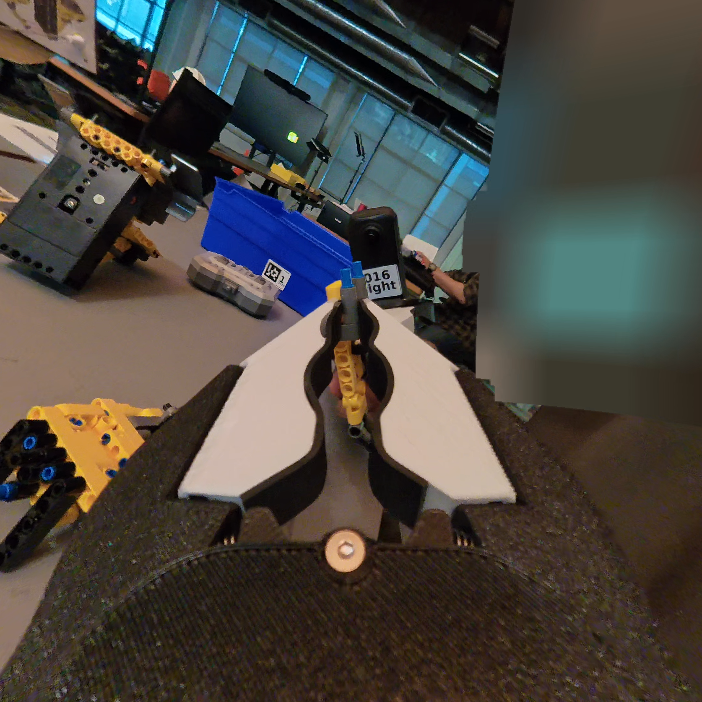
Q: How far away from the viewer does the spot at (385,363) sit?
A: Roughly 3.8 inches from the viewpoint.
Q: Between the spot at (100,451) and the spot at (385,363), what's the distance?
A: Somewhere around 5.4 inches.
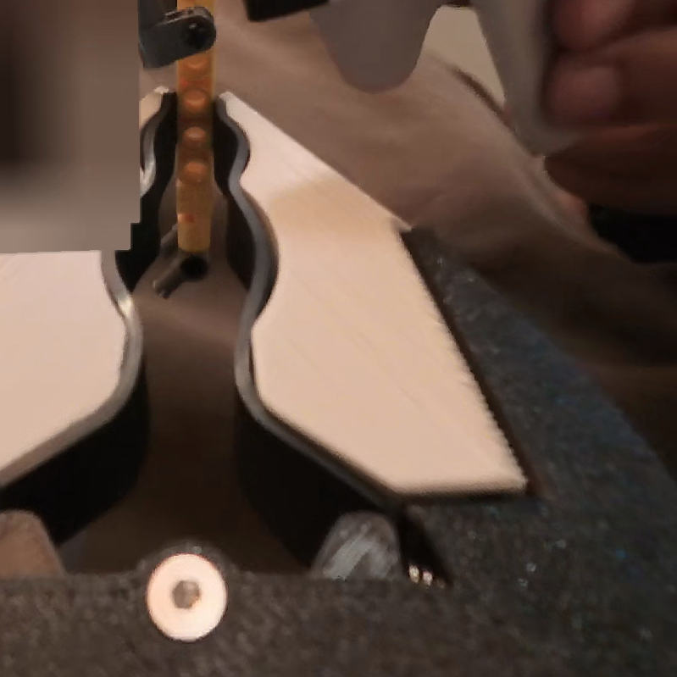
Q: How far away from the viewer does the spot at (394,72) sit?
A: Roughly 7.5 inches from the viewpoint.
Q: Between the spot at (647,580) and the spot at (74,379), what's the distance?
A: Somewhere around 2.2 inches.
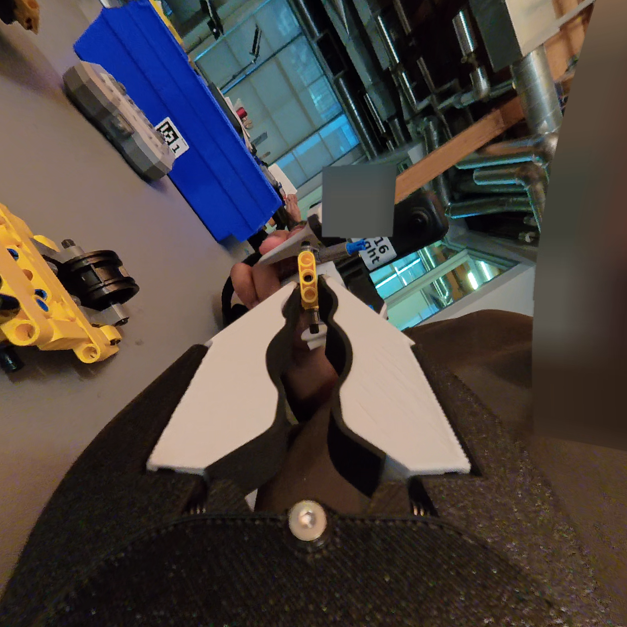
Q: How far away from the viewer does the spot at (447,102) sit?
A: Roughly 133.3 inches from the viewpoint.
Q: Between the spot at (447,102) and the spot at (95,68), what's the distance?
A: Somewhere around 157.3 inches.
